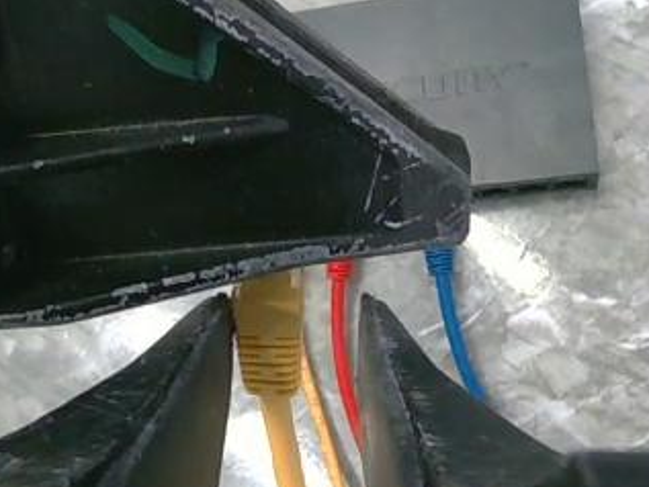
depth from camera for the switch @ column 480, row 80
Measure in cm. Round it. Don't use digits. Thirty-six centimetres
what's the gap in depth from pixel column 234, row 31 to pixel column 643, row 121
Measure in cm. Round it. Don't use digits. Twenty-five centimetres
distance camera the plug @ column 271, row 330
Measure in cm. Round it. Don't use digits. Fifteen centimetres
